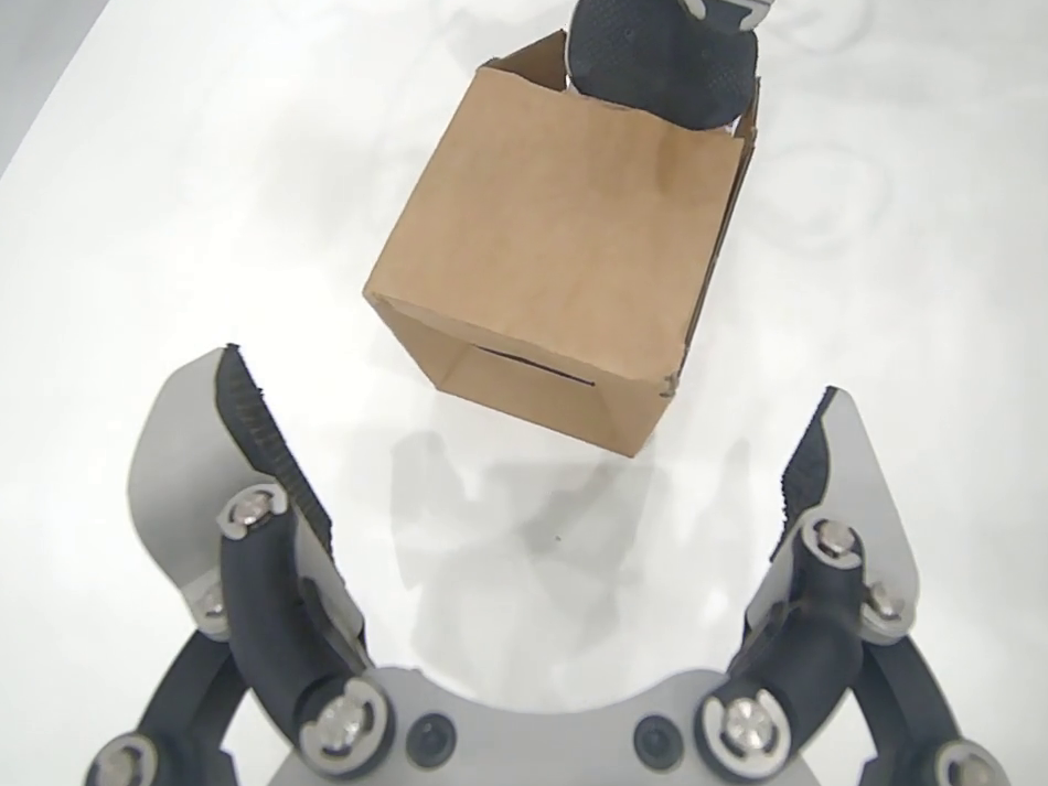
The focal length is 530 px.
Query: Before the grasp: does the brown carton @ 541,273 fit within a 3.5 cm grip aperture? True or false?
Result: false
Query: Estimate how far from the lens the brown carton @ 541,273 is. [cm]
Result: The scene depth at the brown carton @ 541,273 is 13.4 cm.
